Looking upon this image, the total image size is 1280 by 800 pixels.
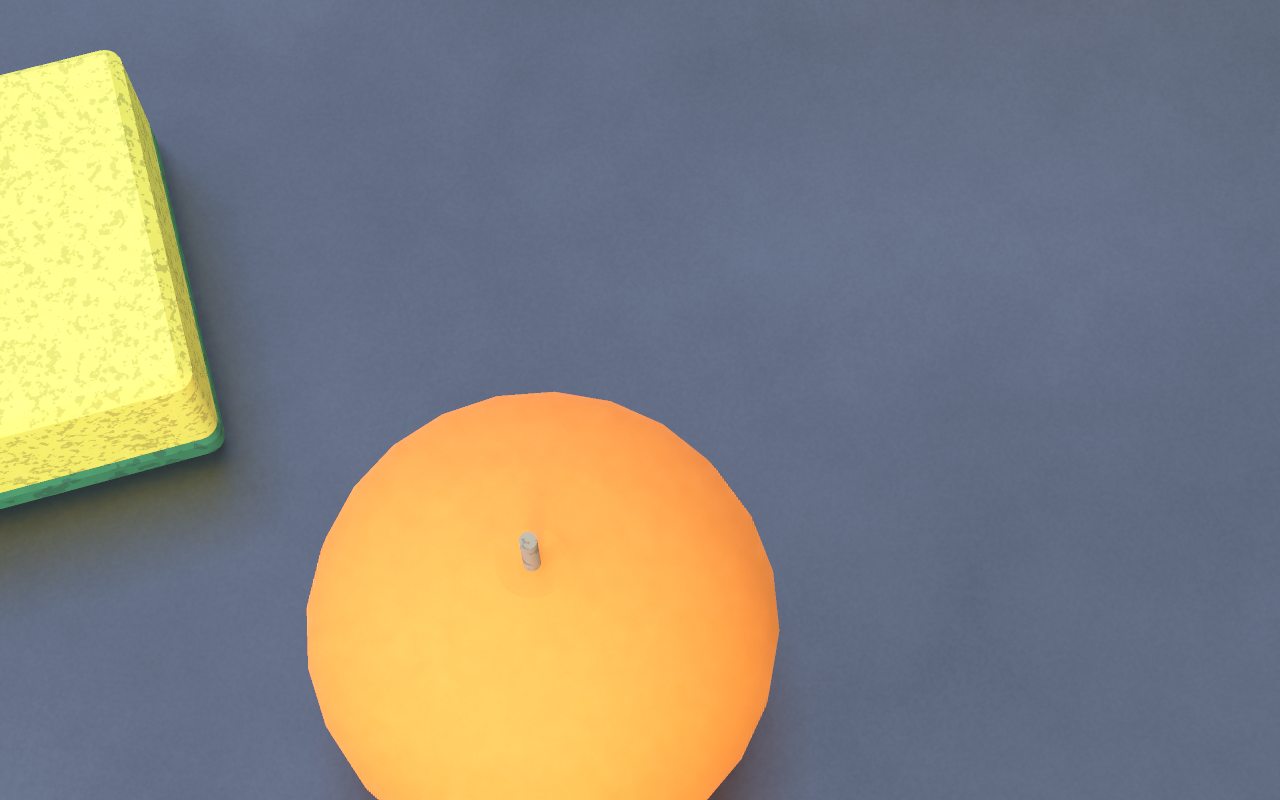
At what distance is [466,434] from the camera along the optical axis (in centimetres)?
32.2

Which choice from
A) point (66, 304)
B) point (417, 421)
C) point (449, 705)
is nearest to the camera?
point (449, 705)

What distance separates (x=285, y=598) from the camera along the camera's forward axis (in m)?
0.37

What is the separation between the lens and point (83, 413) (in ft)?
1.16

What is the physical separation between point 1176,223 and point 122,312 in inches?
7.32

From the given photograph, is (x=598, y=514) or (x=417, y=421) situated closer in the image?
(x=598, y=514)

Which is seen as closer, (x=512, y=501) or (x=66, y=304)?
(x=512, y=501)

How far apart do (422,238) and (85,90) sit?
2.53 inches

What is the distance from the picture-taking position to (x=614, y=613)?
306 millimetres

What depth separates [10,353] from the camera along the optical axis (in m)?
0.36

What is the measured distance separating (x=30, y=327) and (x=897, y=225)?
0.15m

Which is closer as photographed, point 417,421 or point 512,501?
point 512,501

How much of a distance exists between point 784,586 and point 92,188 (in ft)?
0.44

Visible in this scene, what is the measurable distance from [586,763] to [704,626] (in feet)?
0.08

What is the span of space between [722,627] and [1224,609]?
0.10m

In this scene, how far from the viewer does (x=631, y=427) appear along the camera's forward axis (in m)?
0.33

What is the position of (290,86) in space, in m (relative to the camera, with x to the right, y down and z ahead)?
(-0.065, -0.058, 0.410)

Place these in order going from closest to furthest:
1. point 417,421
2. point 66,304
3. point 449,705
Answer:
point 449,705
point 66,304
point 417,421

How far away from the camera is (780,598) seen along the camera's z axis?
373 millimetres

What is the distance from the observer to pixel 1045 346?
0.39 meters

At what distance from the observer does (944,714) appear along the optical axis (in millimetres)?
366

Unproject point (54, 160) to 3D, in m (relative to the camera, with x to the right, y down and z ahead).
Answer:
(-0.098, -0.040, 0.369)

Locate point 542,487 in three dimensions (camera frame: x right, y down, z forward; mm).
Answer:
(-14, 12, 312)
